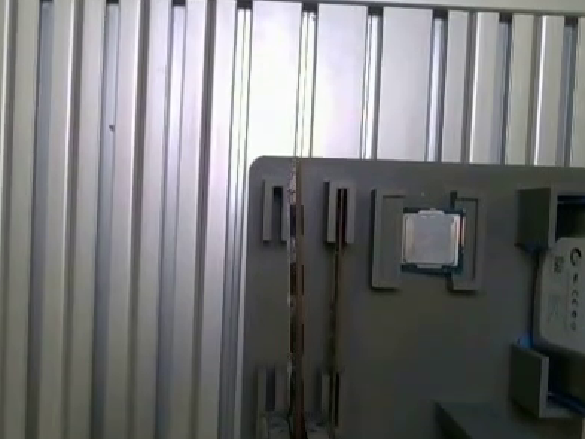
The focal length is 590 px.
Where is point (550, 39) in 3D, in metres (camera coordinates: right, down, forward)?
(0.153, -0.107, 0.365)

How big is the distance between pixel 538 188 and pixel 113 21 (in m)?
0.263

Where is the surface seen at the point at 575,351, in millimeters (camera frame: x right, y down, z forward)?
(145, 69, 309)

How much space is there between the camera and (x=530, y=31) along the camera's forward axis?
36.5 cm

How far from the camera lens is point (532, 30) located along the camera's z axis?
0.365 meters

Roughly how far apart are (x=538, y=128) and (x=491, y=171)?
4.1 cm

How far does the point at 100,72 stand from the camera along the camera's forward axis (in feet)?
1.138

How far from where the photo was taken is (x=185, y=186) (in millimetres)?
349

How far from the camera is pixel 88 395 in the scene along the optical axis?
343 millimetres

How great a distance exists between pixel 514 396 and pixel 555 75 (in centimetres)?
19.3

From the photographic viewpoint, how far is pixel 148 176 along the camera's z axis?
34.8 centimetres

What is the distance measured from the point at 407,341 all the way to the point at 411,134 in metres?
0.123

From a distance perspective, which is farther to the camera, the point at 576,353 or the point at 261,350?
the point at 261,350

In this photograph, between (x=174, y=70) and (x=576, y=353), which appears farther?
(x=174, y=70)

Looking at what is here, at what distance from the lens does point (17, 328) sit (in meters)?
0.340

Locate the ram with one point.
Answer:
(296, 316)

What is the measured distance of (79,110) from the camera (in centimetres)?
34.5
